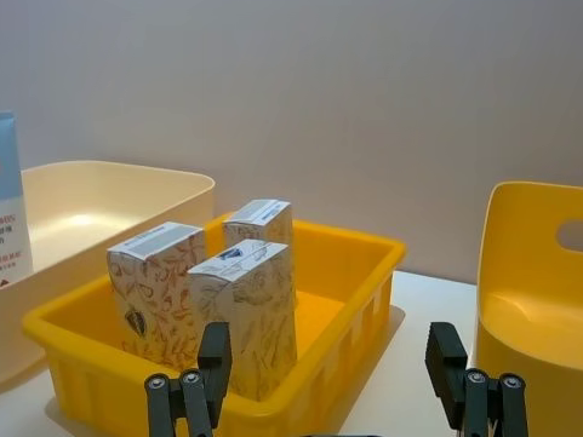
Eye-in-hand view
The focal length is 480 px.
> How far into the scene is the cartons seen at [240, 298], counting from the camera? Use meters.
0.271 meters
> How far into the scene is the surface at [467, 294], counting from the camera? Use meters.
0.469 meters
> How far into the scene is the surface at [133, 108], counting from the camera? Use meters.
0.599 meters
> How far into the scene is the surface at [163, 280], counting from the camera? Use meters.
0.310 meters
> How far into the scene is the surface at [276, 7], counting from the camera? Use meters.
0.486 meters
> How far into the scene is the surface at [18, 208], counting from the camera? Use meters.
0.386 meters
